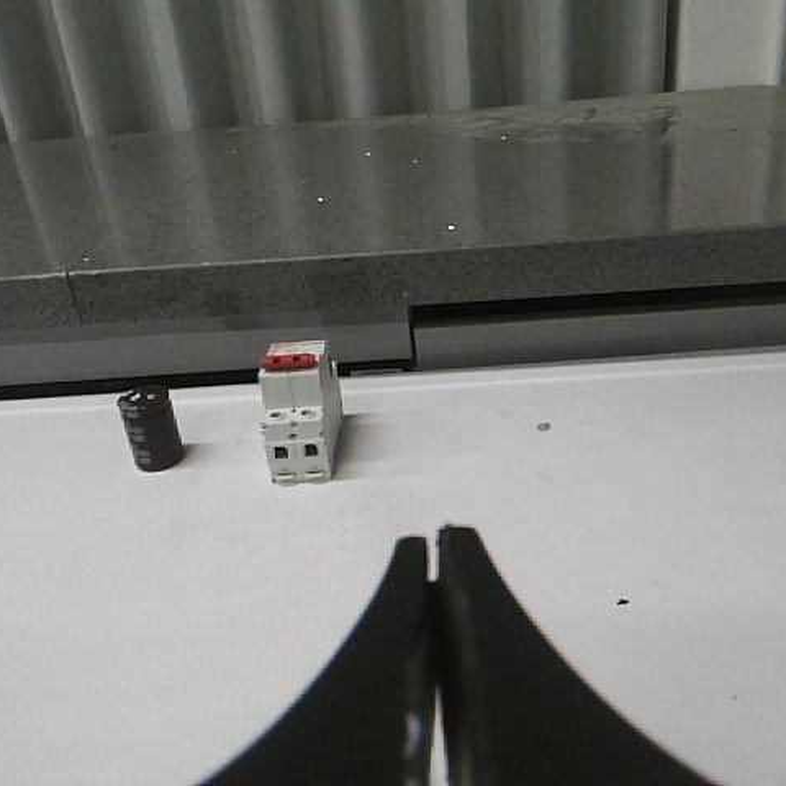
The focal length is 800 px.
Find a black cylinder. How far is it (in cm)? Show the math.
Pixel: (146, 408)
Endpoints: (140, 387), (161, 469)
Apparent size = √((161 − 140)² + (469 − 387)²) = 85 px
Real size ≈ 5.2 cm
Depth = focal length × real size ÷ apparent size = 800 × 5.2 ÷ 85 = 48.9 cm
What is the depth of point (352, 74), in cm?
105.3
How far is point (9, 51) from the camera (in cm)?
105.1
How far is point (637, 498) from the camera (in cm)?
43.7
